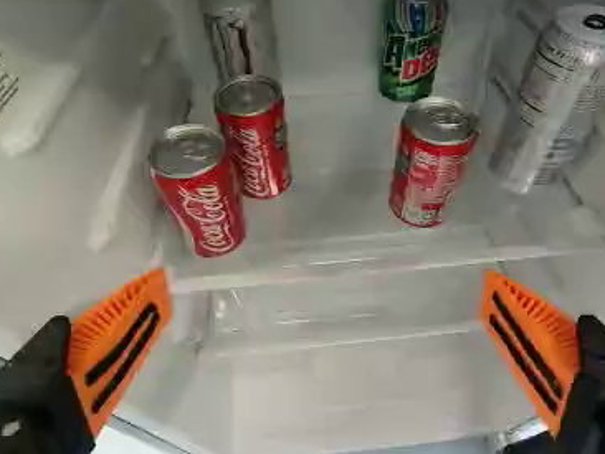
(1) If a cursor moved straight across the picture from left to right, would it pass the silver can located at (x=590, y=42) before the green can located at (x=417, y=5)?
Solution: no
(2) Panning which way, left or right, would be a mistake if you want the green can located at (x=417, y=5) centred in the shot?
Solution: left
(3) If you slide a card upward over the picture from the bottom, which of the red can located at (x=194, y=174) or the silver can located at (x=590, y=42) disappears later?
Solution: the silver can
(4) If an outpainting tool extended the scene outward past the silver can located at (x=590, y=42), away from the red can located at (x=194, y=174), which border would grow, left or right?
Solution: right
